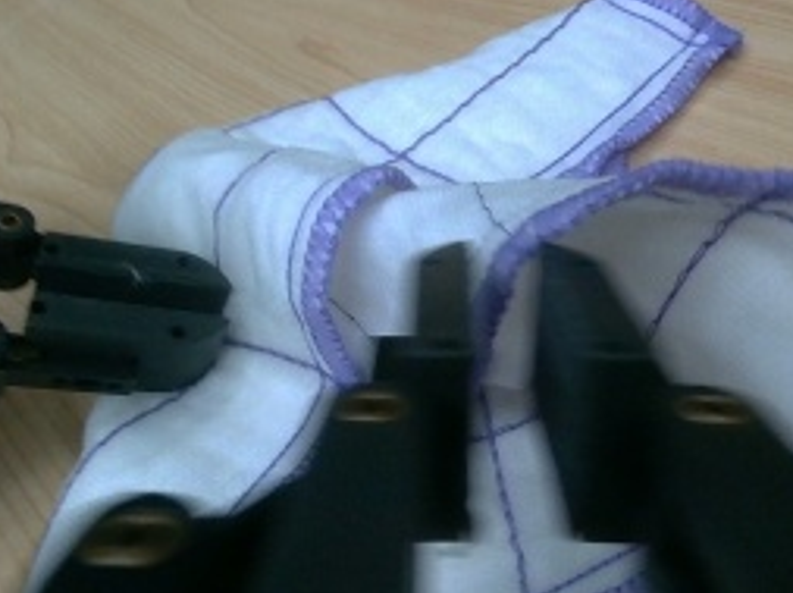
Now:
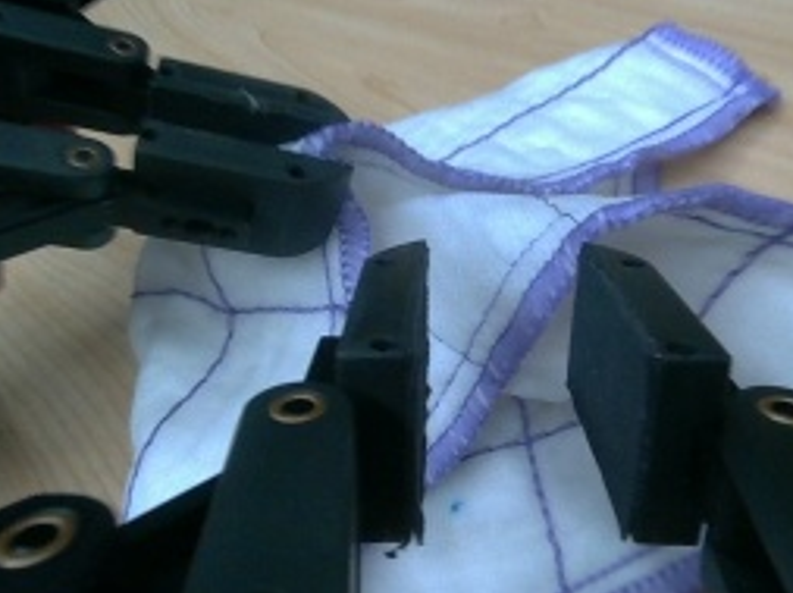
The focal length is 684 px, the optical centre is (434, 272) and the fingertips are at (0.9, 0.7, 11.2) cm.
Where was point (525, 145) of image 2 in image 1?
[485, 136]
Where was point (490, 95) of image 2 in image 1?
[444, 64]
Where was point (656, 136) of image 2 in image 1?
[616, 118]
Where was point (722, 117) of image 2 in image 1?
[683, 79]
